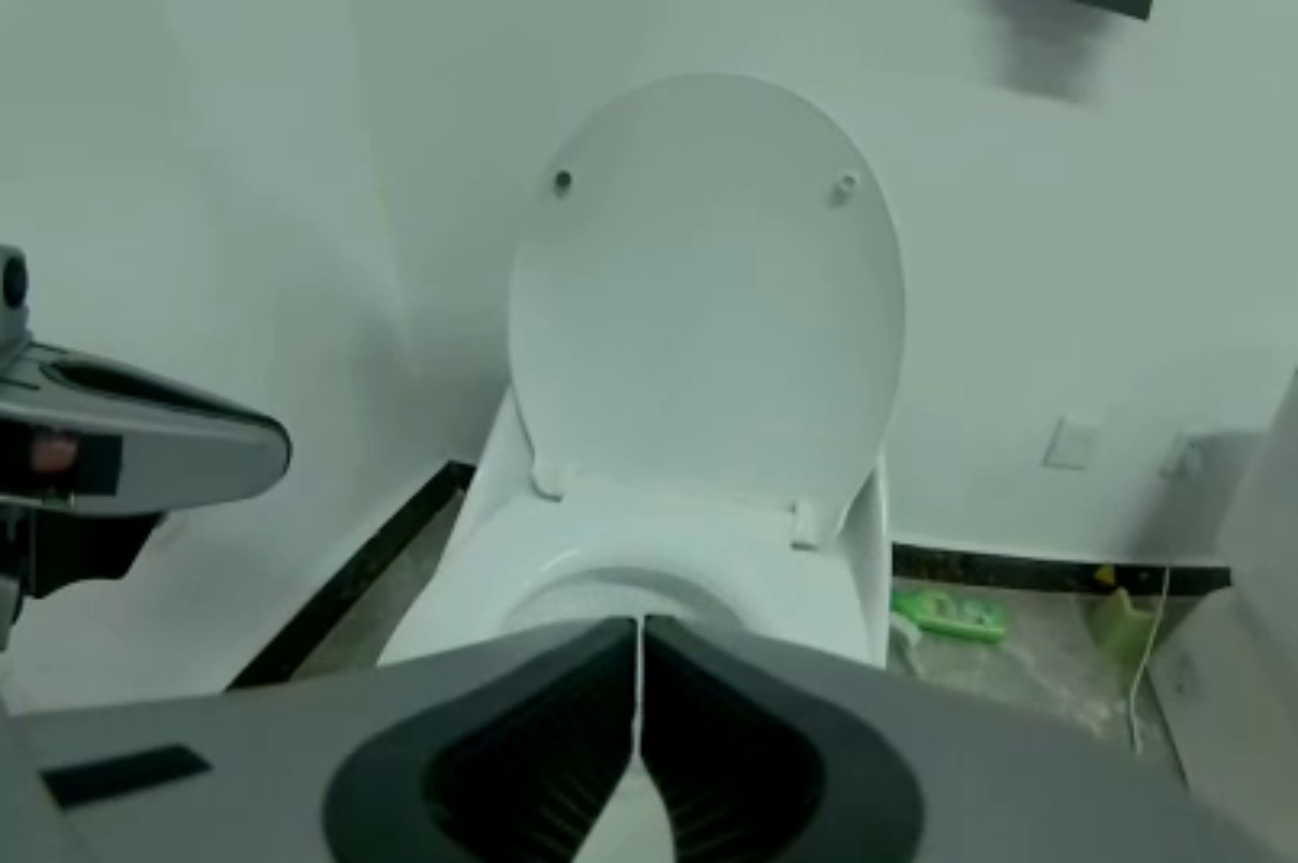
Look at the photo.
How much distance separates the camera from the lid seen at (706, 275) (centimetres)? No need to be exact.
42cm
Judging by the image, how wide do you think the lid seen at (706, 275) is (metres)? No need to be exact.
0.36m
